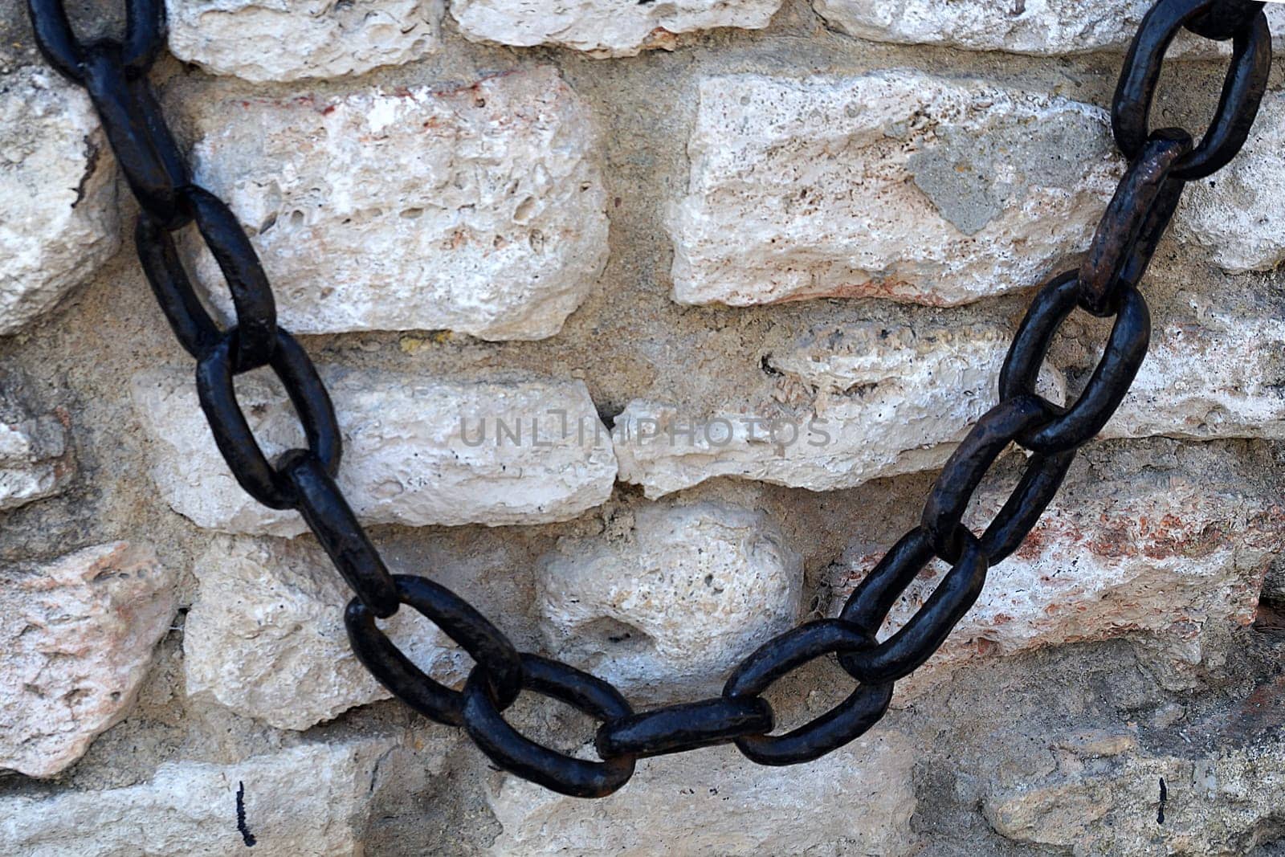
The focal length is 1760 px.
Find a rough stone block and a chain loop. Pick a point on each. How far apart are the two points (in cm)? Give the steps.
Rough stone block: pixel (396, 451), depth ≈ 99.3 cm
Chain loop: pixel (1134, 222), depth ≈ 95.1 cm
Gap in the image plane ≈ 42.3 cm
Depth gap = 99.3 − 95.1 = 4.2 cm
Total distance = √(gap in the image plane² + depth gap²) = √(42.3² + 4.2²) = 42.5 cm
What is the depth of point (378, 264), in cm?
96.3
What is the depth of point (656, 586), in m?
1.04
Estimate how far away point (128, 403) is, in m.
1.00
